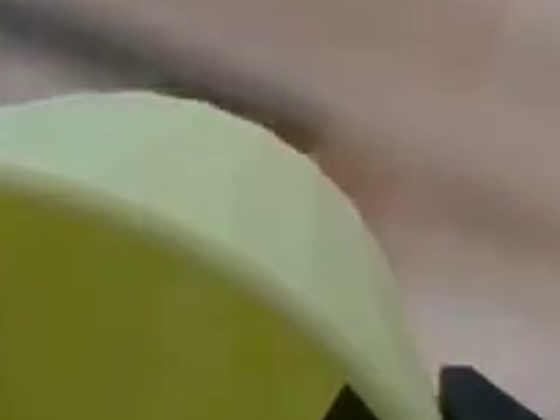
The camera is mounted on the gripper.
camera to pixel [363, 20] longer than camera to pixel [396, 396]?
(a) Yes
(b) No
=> (a) Yes
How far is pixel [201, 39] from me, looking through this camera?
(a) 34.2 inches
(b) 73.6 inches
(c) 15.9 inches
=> (c) 15.9 inches
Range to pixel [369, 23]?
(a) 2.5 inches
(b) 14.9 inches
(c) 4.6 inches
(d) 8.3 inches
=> (b) 14.9 inches
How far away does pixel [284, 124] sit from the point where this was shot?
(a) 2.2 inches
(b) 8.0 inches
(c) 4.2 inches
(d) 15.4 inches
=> (d) 15.4 inches
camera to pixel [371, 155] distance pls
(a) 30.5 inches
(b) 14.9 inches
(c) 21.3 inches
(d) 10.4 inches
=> (b) 14.9 inches
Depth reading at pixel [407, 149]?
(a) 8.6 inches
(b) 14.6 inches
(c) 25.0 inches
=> (b) 14.6 inches
